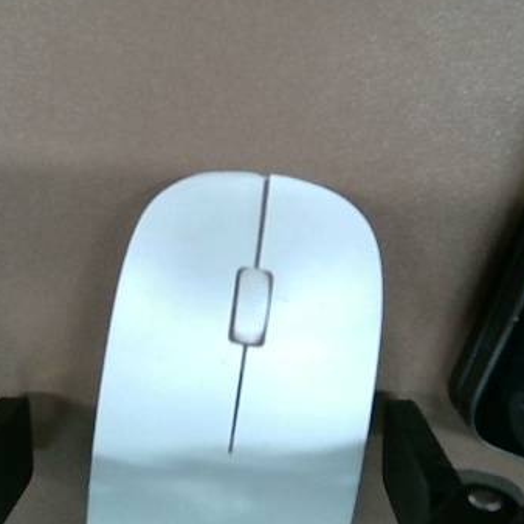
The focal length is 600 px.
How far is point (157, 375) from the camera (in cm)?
12.1
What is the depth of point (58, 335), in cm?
14.3
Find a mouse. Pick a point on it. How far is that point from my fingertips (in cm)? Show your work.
Where the fingertips would meet: at (207, 437), depth ≈ 16.4 cm
Mouse: at (242, 358), depth ≈ 12.0 cm
Ahead = object depth − fingertip depth = 12.0 − 16.4 = -4.4 cm
Right of the fingertips ≈ 1.0 cm
Down from the fingertips ≈ -3.2 cm
Distance = √(ahead² + right² + down²) = √((-4.4)² + 1.0² + (-3.2)²) = 5.5 cm
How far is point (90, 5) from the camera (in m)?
0.14
